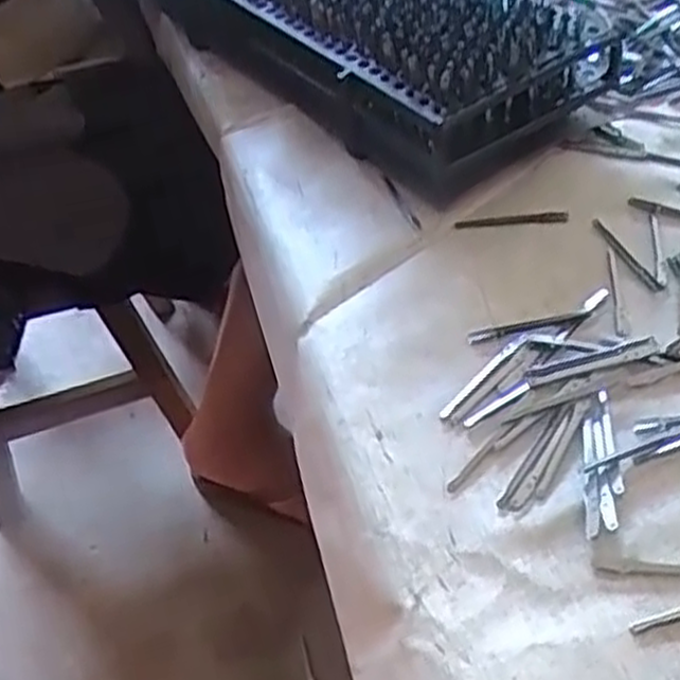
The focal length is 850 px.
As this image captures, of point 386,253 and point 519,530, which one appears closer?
point 519,530

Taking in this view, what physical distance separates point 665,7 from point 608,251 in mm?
298

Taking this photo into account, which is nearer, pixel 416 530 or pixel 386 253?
pixel 416 530

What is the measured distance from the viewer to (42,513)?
1057 millimetres

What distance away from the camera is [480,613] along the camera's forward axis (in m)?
0.341

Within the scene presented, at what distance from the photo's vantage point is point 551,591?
1.135ft

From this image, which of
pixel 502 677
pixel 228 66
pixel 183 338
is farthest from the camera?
pixel 183 338

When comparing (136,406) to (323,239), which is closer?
(323,239)

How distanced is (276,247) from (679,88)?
322 millimetres

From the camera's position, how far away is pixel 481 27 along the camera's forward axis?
19.89 inches

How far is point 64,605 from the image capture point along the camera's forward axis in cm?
93.0

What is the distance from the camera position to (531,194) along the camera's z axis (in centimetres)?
51.8

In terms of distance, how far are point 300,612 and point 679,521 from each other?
0.594m

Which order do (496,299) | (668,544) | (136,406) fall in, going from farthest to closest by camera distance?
(136,406), (496,299), (668,544)

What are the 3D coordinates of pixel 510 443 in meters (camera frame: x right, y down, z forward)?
(0.080, 0.049, 0.396)

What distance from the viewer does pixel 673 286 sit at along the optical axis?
45.3 centimetres

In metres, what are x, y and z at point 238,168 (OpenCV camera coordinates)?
(-0.067, -0.115, 0.571)

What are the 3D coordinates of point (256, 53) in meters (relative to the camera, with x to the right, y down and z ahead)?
(-0.062, -0.214, 0.634)

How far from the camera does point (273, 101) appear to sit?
24.29 inches

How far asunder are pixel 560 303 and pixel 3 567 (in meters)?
0.750

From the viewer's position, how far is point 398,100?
20.09 inches

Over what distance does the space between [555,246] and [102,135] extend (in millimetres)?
413

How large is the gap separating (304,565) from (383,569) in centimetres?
55.6
